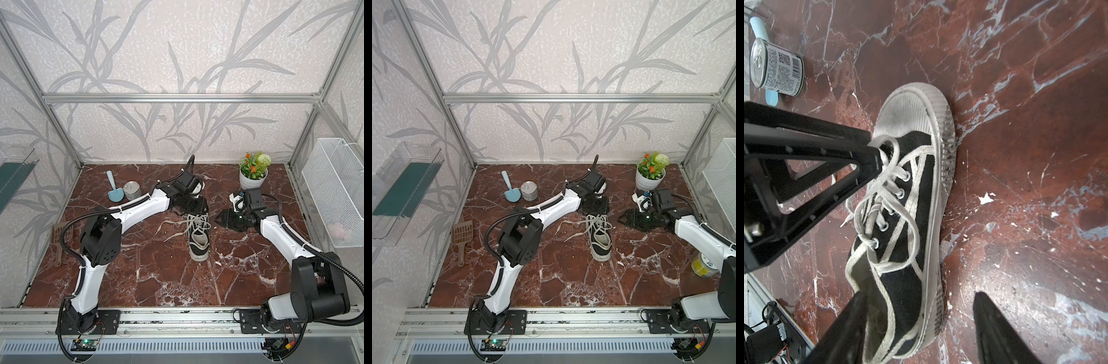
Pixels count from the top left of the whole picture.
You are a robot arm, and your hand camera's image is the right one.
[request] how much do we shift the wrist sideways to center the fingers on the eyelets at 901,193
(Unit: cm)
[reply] left: 1.2
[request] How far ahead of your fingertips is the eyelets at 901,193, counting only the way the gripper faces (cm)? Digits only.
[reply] 9.5
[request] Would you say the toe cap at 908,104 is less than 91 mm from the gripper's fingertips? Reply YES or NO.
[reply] NO
